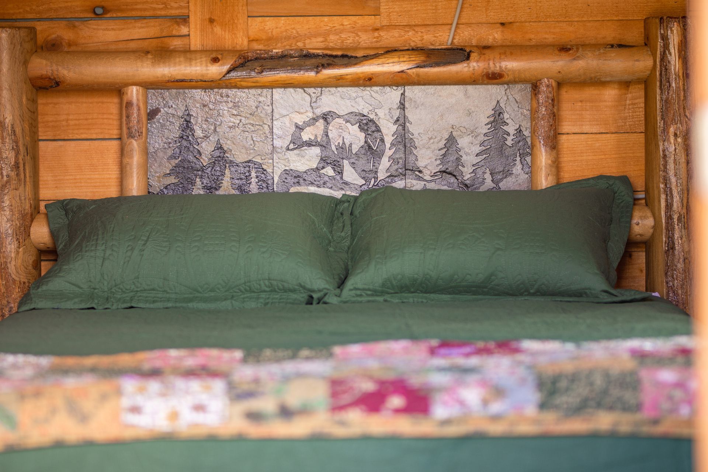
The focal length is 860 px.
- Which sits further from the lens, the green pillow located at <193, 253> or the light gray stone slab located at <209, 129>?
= light gray stone slab
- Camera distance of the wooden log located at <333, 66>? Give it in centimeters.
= 209
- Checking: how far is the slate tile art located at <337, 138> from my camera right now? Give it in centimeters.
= 214
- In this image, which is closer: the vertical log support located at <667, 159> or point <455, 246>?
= point <455, 246>
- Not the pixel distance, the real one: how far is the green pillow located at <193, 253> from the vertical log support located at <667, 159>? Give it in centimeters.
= 114
